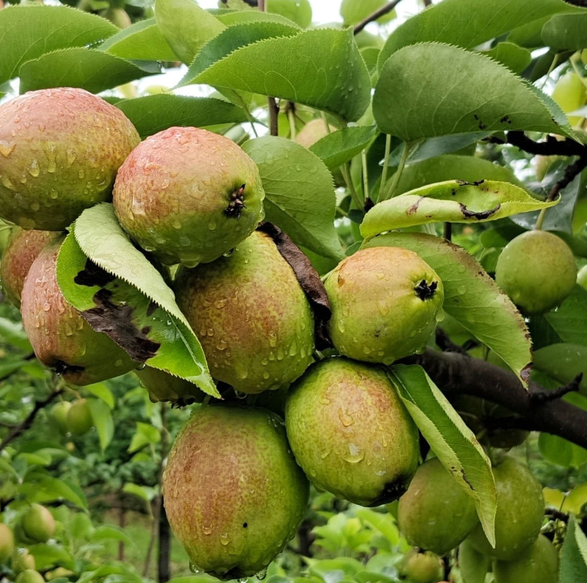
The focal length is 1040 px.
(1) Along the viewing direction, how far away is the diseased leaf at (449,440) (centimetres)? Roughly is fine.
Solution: about 40 centimetres
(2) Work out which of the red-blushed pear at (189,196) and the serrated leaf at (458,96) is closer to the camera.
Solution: the red-blushed pear
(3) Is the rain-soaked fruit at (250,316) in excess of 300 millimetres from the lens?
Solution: yes
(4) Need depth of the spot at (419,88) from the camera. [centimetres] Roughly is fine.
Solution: about 45 centimetres
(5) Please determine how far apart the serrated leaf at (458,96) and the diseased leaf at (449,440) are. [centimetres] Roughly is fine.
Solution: about 15 centimetres
